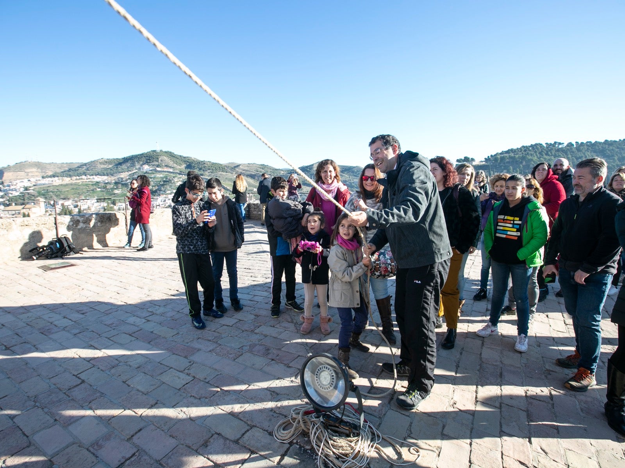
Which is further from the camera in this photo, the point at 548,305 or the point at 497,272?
the point at 548,305

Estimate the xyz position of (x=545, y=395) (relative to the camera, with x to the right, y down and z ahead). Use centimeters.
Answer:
(221, 153, 294)

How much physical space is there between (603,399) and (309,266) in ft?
10.4

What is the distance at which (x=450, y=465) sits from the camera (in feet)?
7.16

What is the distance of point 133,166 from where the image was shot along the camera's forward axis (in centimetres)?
4549

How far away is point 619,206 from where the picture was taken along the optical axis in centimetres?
289

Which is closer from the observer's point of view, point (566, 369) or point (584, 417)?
point (584, 417)

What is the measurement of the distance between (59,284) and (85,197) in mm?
5342

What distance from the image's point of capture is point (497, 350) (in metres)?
3.74

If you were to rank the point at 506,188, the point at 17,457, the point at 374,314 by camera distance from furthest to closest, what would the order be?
the point at 374,314, the point at 506,188, the point at 17,457

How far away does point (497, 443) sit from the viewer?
238 centimetres

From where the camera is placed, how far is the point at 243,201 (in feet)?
35.2

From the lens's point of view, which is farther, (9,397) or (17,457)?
(9,397)

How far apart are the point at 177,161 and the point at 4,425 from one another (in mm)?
48475

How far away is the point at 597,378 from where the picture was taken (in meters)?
3.23

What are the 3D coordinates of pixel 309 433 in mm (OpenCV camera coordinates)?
(-23, 1520, 2334)

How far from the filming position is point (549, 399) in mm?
2873

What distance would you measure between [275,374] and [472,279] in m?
5.06

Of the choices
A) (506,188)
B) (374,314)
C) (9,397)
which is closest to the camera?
(9,397)

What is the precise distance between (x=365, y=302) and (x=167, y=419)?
88.4 inches

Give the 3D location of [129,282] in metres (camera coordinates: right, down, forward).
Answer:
(-3.89, 1.04, 6.43)

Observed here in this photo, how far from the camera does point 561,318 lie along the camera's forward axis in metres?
4.66

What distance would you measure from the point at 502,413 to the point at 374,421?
1133 millimetres
